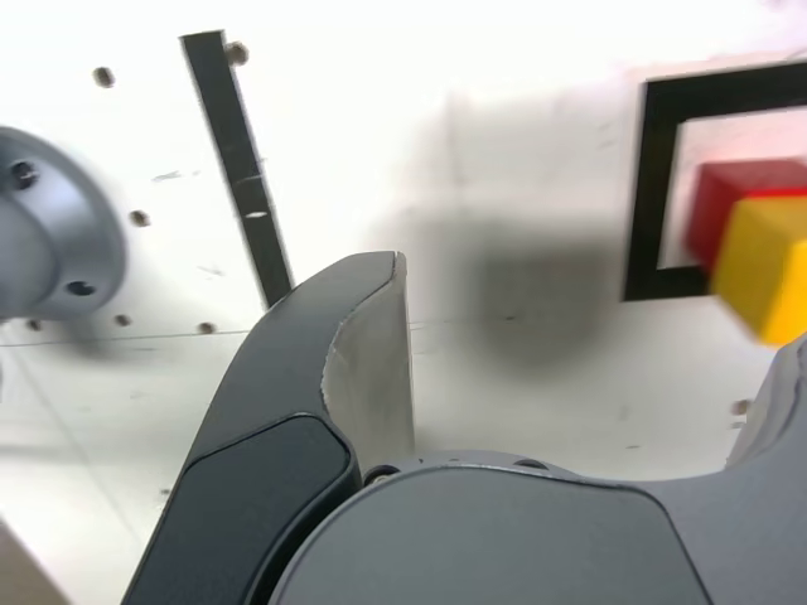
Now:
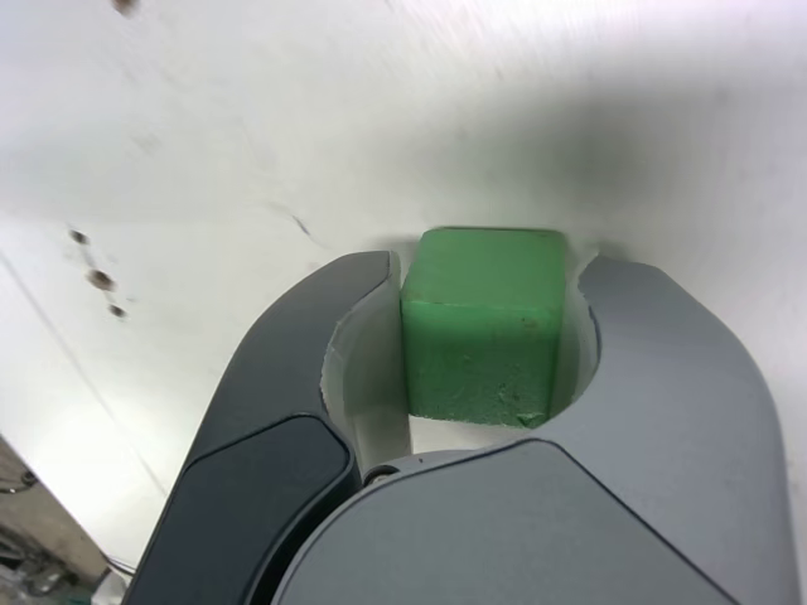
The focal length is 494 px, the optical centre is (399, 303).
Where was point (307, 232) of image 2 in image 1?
hidden
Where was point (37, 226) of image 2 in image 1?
[140, 486]
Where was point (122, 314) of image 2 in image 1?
hidden
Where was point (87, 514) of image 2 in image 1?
out of view
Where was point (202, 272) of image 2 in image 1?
hidden
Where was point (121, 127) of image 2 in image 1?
hidden
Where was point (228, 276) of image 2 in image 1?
hidden
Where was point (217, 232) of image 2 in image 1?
hidden
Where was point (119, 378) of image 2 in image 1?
hidden
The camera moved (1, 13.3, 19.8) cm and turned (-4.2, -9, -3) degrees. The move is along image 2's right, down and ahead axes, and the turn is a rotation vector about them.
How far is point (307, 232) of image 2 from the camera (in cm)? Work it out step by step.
In image 1: hidden, so can't triangulate
Estimated depth ≈ 17.2 cm
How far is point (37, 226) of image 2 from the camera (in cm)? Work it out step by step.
In image 1: (140, 486)
Lens distortion: small
Without the rotation = (140, 486) rotated by (4.2, 9, 3) degrees = (229, 425)
Disparity in y = 425 − 226 = 199 px
Pixels from centre = 425 − 303 = 122 px
Depth = (focal length × move down − pixels from centre × move ahead) / disparity = (494 × 13.3 − 122 × 19.8) / 199 = (6570.2 − 2415.6) / 199 = 4154.6 / 199 = 20.9 cm
